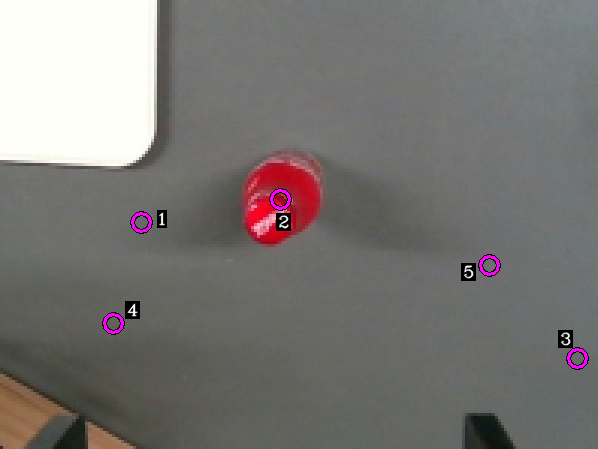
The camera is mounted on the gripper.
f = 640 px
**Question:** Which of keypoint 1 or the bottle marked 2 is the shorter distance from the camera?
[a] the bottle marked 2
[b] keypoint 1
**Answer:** [a]

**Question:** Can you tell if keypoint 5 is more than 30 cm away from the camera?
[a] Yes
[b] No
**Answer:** [a]

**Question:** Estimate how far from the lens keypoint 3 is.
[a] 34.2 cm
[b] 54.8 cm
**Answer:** [b]

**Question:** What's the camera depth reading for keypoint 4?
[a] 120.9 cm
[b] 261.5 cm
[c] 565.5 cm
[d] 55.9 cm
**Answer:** [d]

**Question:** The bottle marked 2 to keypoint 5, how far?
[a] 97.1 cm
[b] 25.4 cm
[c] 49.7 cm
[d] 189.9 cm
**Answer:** [b]

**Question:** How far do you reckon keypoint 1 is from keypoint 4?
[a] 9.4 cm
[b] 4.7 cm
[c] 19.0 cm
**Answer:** [a]

